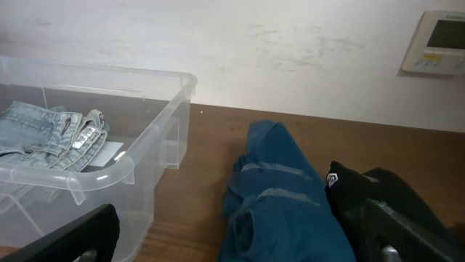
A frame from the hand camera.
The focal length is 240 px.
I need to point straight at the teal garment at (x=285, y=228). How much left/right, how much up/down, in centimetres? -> Right 4.6 cm, down 8.8 cm
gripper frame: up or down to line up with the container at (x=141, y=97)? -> Down
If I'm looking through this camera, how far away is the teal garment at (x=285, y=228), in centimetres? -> ~20.0 cm
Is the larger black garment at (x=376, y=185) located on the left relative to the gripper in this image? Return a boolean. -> False
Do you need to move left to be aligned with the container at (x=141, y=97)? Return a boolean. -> True
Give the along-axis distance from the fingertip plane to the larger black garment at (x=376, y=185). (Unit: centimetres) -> ~17.8 cm
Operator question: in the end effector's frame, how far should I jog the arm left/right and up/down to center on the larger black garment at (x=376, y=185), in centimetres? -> Right 19.0 cm, down 12.1 cm
